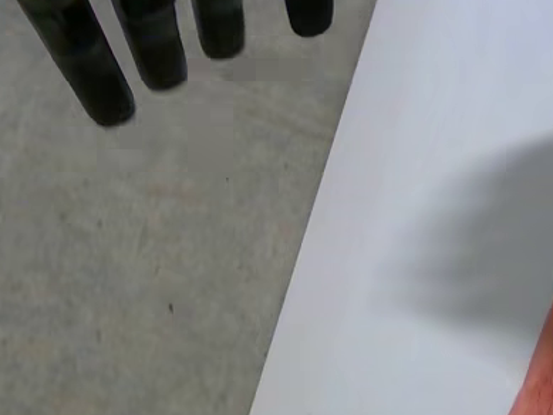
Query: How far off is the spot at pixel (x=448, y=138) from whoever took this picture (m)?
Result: 0.295 metres.
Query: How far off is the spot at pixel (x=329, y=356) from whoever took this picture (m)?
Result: 0.356 metres.
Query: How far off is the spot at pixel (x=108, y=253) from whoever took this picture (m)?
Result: 0.506 metres.
